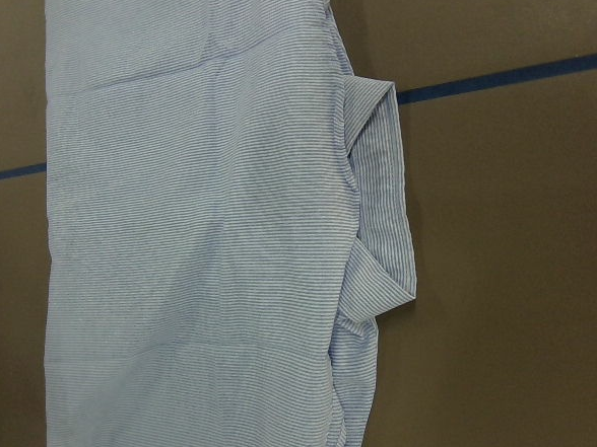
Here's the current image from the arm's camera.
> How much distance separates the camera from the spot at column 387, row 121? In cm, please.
Roughly 35.5 centimetres from the viewpoint.
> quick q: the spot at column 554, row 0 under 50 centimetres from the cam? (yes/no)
Yes
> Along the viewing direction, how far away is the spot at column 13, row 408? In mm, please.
It's about 527 millimetres away.
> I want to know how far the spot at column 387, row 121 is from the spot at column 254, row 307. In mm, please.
I get 184 millimetres.
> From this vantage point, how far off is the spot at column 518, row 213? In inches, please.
Depth: 12.5 inches.
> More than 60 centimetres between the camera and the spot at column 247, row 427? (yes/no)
No
